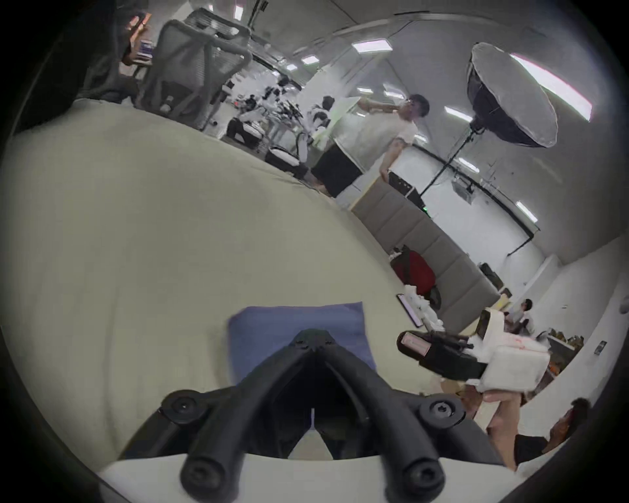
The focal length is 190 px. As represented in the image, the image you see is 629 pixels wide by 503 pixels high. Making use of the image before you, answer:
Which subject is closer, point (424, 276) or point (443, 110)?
point (424, 276)

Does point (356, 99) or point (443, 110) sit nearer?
point (356, 99)

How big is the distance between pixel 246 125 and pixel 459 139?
741.3cm

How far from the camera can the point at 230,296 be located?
0.244 metres

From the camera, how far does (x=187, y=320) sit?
175mm

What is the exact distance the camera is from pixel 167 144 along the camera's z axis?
0.400 m

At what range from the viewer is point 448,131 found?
194.46 inches

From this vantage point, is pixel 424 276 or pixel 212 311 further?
pixel 424 276

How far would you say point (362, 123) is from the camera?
1.344m

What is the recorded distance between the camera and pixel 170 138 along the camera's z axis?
0.437 m

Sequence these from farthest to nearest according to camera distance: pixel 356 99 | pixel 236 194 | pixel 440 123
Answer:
pixel 440 123
pixel 356 99
pixel 236 194

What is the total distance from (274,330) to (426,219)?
1.065m

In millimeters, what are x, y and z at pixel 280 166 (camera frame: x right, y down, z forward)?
(-543, -1325, 2677)

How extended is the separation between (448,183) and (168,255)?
781.6 cm

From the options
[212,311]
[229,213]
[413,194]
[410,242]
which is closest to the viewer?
[212,311]

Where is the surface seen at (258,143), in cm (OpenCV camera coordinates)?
(-107.3, -205.3, 303.4)

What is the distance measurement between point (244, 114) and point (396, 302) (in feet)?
12.267

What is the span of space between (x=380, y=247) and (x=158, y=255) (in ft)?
3.680

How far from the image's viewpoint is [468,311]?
698mm

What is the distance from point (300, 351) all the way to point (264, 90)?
3877 millimetres

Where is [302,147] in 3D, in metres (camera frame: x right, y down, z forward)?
(-0.211, -1.695, 2.720)

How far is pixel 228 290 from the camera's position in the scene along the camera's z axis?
0.811ft

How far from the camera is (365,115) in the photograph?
1.346 m
